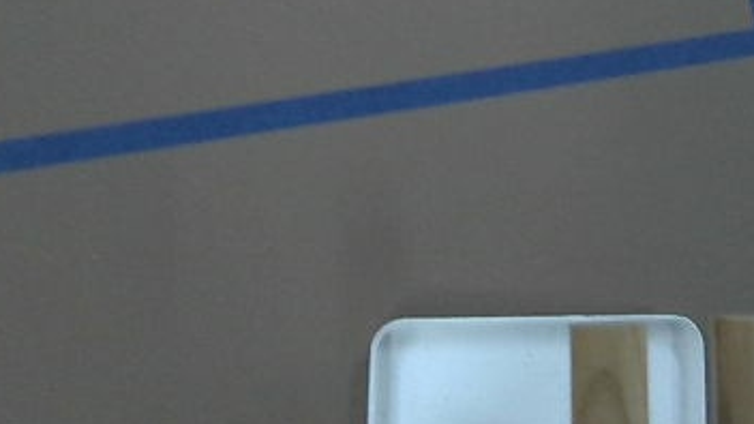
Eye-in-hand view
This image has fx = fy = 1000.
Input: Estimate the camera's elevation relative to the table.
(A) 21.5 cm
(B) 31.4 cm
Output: (B)
